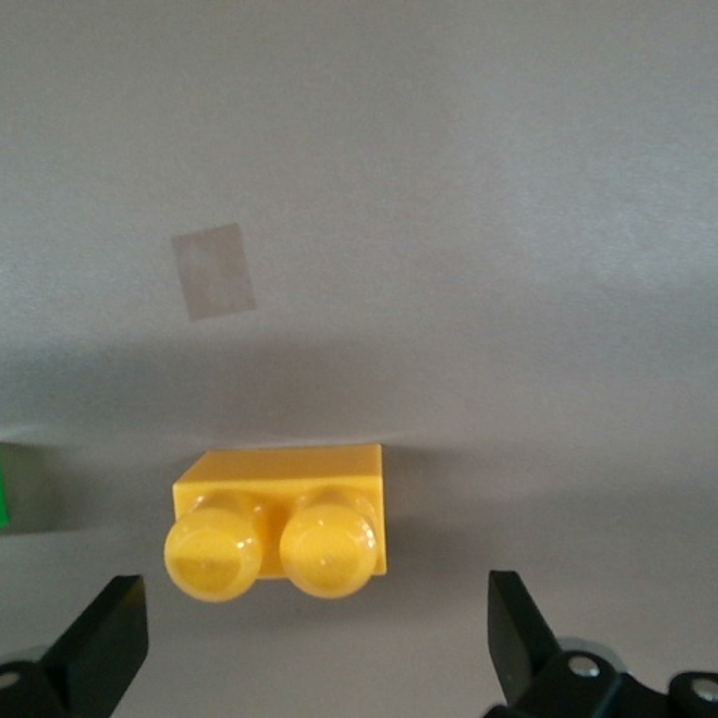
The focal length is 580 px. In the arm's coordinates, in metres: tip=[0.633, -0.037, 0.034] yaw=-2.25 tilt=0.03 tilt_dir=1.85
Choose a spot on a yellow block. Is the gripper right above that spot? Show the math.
Yellow block: pixel (296, 515)
Going straight down, the gripper lands at: (319, 584)
Error right in the picture ~ -0.005 m
Error up in the picture ~ 0.023 m
Picture right, in the arm's axes = (cos(yaw), sin(yaw)) = (cos(-2.25), sin(-2.25)) = (-0.628, -0.778)
Picture up, in the arm's axes = (-sin(yaw), cos(yaw)) = (0.778, -0.628)
Move = error right * picture right + error up * picture up = -0.005 * (-0.628, -0.778) + 0.023 * (0.778, -0.628) = (0.021, -0.011) m
New position = tip + move = (0.633, -0.037) + (0.021, -0.011) = (0.654, -0.048) m
Distance to move = sqrt(0.021**2 + (-0.011)**2) = 0.024 m
Lined up (within 0.02 m)? 0.024 >= 0.02, so no
